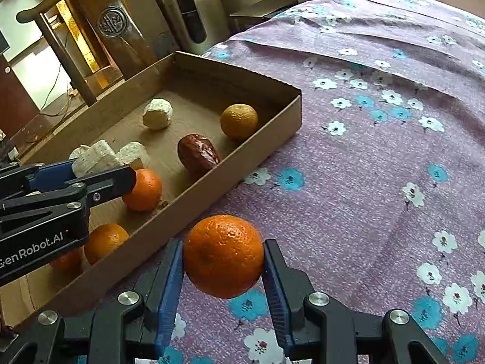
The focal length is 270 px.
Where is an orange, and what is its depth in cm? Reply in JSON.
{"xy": [223, 254], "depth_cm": 10.3}
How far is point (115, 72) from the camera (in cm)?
165.4
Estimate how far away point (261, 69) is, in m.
0.34
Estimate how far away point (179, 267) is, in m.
0.10
